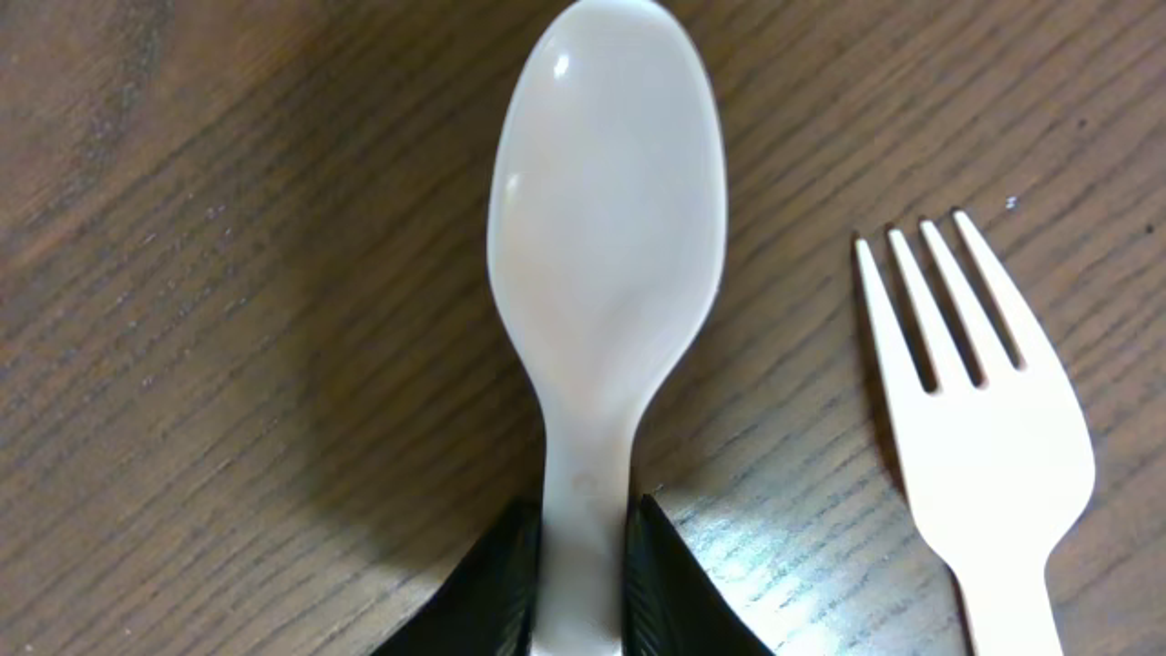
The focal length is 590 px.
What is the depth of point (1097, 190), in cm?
8.4
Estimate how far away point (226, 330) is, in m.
0.090
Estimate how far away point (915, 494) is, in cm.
8.9
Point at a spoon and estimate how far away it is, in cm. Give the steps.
Position in the image: (605, 239)
Endpoints: (507, 328), (698, 328)
Size in pixels = 698 - 507 = 191 px
Actual size ≈ 2.6 cm
Distance from the camera = focal length × actual size / size in pixels = 590 × 2.6 / 191 = 8.0 cm
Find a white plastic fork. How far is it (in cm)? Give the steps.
Position in the image: (990, 436)
Endpoints: (900, 456), (1081, 416)
Size in pixels = √((1081 - 900)² + (456 - 416)²) = 185 px
Actual size ≈ 2.7 cm
Distance from the camera = focal length × actual size / size in pixels = 590 × 2.7 / 185 = 8.6 cm
